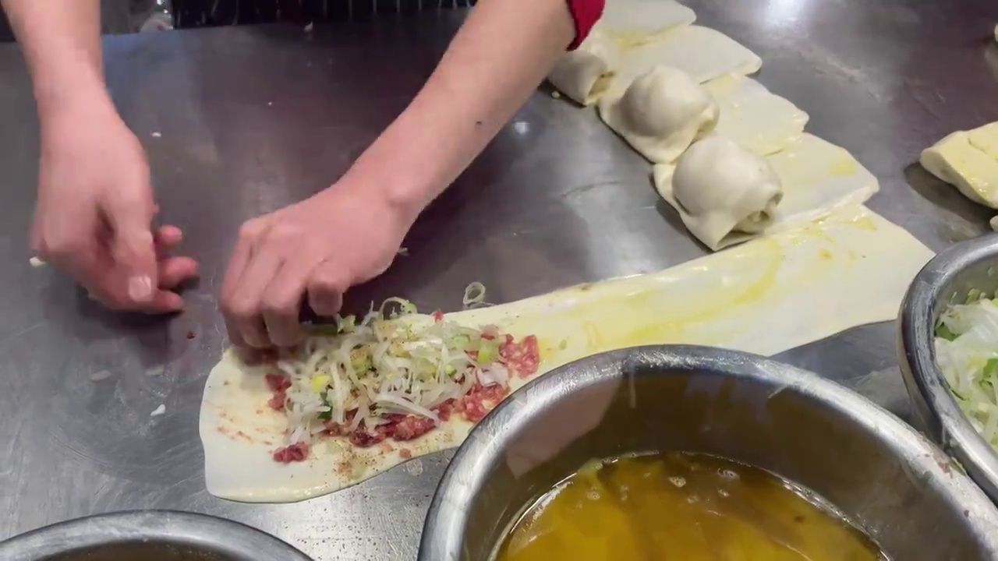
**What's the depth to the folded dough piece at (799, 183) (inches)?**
39.7in

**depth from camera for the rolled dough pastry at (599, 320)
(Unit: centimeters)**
88.8cm

